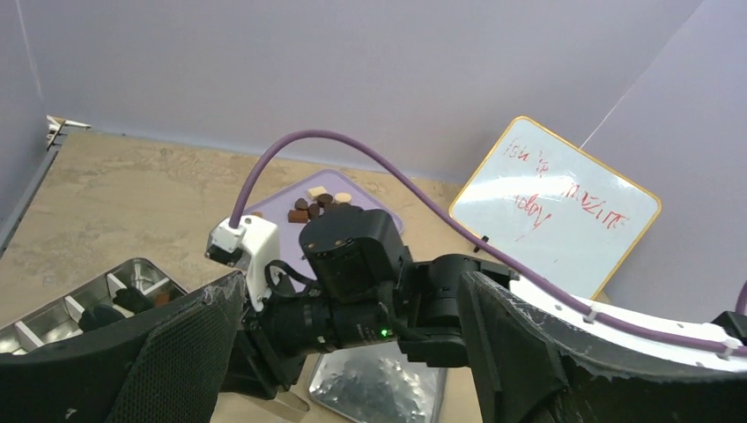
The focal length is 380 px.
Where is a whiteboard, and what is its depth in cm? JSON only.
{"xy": [558, 211], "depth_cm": 79.7}
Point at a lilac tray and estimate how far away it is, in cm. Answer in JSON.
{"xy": [276, 204], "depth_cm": 70.6}
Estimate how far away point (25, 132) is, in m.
0.584
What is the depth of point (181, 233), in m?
0.593
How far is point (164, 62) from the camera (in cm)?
64.6
